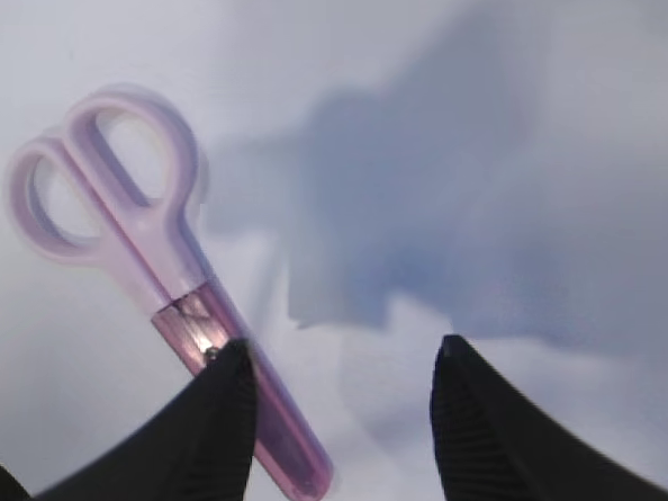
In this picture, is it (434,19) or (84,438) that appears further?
(84,438)

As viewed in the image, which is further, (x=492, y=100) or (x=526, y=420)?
(x=492, y=100)

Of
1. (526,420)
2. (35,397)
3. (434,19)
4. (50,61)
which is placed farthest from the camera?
(35,397)

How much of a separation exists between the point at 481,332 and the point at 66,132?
121mm

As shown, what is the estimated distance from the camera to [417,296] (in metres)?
0.143

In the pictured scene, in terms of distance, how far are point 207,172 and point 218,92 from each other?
21mm

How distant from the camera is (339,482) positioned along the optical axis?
0.537 ft

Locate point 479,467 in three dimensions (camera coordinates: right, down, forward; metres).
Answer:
(0.023, 0.034, 0.089)

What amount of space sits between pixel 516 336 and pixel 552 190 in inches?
1.50

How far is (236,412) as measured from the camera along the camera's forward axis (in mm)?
101

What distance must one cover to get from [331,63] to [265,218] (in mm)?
43

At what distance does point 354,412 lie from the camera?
0.156 metres

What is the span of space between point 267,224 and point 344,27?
5.3 centimetres

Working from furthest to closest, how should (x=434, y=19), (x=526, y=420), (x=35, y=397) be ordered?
(x=35, y=397), (x=434, y=19), (x=526, y=420)

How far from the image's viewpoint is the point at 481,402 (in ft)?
0.292

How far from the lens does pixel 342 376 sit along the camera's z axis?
154 mm

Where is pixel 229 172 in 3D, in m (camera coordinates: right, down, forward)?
(-0.027, -0.020, 0.144)

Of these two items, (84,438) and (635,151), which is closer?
(635,151)

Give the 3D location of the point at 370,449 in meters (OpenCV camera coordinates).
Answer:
(0.010, 0.057, 0.159)

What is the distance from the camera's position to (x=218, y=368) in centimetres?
10.2

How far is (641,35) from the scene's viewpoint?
0.387 ft

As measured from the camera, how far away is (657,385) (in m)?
0.139

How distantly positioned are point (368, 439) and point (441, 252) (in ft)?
0.194
